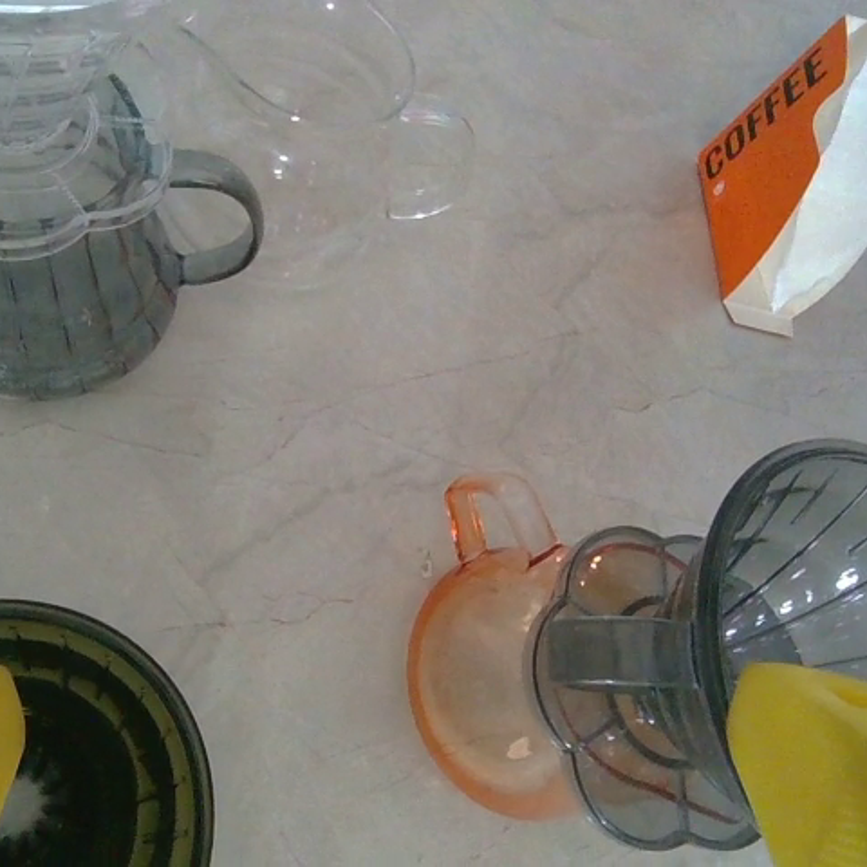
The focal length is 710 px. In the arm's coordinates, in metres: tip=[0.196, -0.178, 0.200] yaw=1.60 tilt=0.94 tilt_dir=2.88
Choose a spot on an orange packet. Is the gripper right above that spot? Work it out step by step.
Orange packet: at (775, 172)
Where the gripper would land: (187, 739)
Offset right in the picture ≈ 0.288 m
Offset up in the picture ≈ 0.292 m
Picture right, in the arm's axes = (cos(yaw), sin(yaw)) = (cos(1.60), sin(1.60)) = (-0.029, 1.000)
Picture up, in the arm's axes = (-sin(yaw), cos(yaw)) = (-1.000, -0.029)
Move = offset right × picture right + offset up × picture up = 0.288 × (-0.029, 1.000) + 0.292 × (-1.000, -0.029) = (-0.300, 0.280) m
Target = tip + move = (0.196, -0.178) + (-0.300, 0.280) = (-0.104, 0.102) m
Distance to move = √((-0.300)² + 0.280²) = 0.410 m
Lined up (within 0.02 m)? 0.410 ≥ 0.02, so no
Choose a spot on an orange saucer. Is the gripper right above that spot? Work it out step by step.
Orange saucer: at (479, 658)
Where the gripper would land: (187, 739)
Offset right in the picture ≈ 0.116 m
Offset up in the picture ≈ 0.032 m
Picture right, in the arm's axes = (cos(yaw), sin(yaw)) = (cos(1.60), sin(1.60)) = (-0.029, 1.000)
Picture up, in the arm's axes = (-sin(yaw), cos(yaw)) = (-1.000, -0.029)
Move = offset right × picture right + offset up × picture up = 0.116 × (-0.029, 1.000) + 0.032 × (-1.000, -0.029) = (-0.035, 0.115) m
Target = tip + move = (0.196, -0.178) + (-0.035, 0.115) = (0.161, -0.063) m
Distance to move = √((-0.035)² + 0.115²) = 0.120 m
Lined up (within 0.02 m)? 0.120 ≥ 0.02, so no
